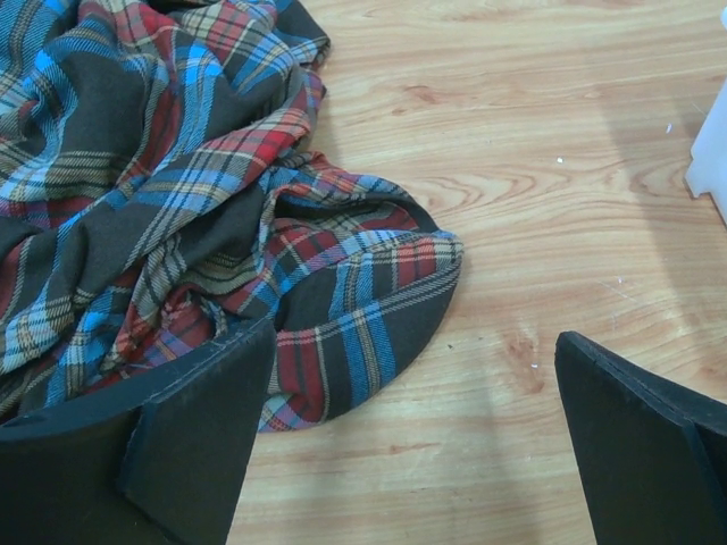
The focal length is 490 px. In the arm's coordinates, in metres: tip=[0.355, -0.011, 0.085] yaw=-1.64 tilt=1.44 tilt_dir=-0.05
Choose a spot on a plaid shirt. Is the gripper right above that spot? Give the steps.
Plaid shirt: pixel (98, 170)
Going straight down, the gripper lands at: (439, 410)
Offset right in the image ~ -0.141 m
Offset up in the image ~ 0.085 m
Image right, in the arm's axes = (cos(yaw), sin(yaw)) = (cos(-1.64), sin(-1.64)) = (-0.069, -0.998)
Image up, in the arm's axes = (-sin(yaw), cos(yaw)) = (0.998, -0.069)
Move = offset right * image right + offset up * image up = -0.141 * (-0.069, -0.998) + 0.085 * (0.998, -0.069) = (0.095, 0.135) m
Target = tip + move = (0.355, -0.011) + (0.095, 0.135) = (0.450, 0.124) m
Length of the move = sqrt(0.095**2 + 0.135**2) = 0.165 m
Lined up (within 0.02 m)? 0.165 >= 0.02, so no
